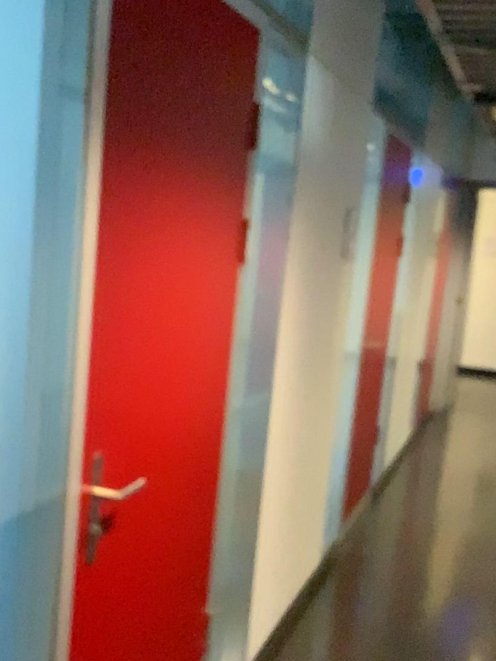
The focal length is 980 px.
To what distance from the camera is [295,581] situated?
4.14m

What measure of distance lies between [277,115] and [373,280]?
6.86 feet

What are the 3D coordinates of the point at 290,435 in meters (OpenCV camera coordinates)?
(0.16, 0.39, 3.61)

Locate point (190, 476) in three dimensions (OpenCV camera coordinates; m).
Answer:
(-0.15, 0.39, 2.58)

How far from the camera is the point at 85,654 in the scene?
6.61 ft

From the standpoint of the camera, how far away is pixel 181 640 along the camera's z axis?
264cm

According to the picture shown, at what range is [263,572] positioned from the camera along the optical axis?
3.56 metres

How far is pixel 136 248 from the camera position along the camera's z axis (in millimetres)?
2035

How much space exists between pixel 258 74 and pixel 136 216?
943mm

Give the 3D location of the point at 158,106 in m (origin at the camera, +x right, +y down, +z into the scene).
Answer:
(-0.18, -0.46, 2.06)

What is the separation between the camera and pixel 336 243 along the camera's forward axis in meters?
3.86

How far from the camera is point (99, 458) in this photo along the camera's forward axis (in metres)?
1.97

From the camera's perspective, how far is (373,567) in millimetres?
4765

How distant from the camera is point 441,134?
5101 mm
